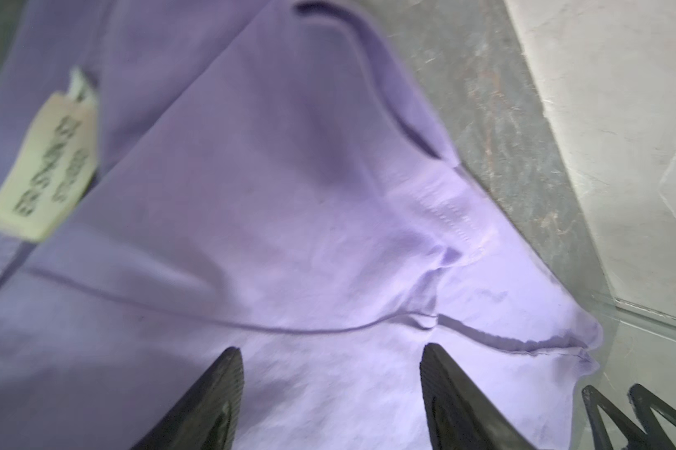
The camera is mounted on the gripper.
the label located at (43, 187) left-right relation to gripper ... left
Image vertical correction to aim the gripper at the label located at (43, 187) ... up
TCP approach offset of the label located at (43, 187) ... 0.6 in
